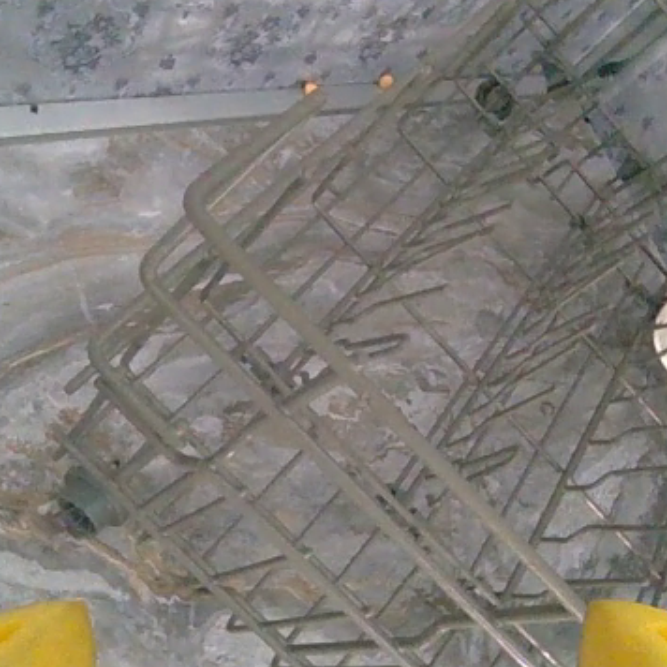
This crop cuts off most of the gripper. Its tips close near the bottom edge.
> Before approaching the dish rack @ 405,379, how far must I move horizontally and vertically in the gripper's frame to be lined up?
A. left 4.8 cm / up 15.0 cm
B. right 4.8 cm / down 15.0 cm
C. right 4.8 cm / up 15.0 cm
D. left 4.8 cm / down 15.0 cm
B. right 4.8 cm / down 15.0 cm
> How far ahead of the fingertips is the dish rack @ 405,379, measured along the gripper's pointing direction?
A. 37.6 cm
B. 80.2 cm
A. 37.6 cm
